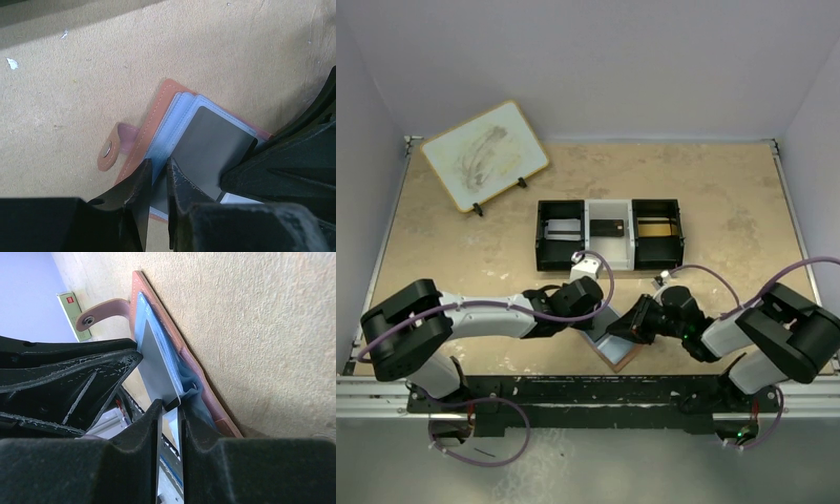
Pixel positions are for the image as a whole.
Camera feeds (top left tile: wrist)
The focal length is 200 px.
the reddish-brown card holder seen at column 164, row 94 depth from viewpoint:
15.1 cm.
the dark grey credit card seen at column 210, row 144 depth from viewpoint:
15.7 cm.
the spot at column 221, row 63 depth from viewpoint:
15.7 cm.
